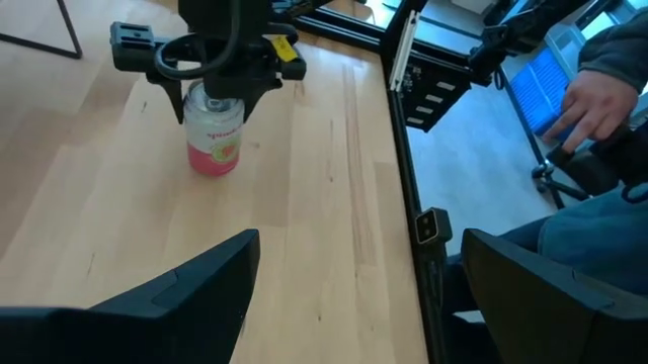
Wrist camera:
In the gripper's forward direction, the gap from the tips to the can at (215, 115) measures 26 cm.
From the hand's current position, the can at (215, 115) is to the left.
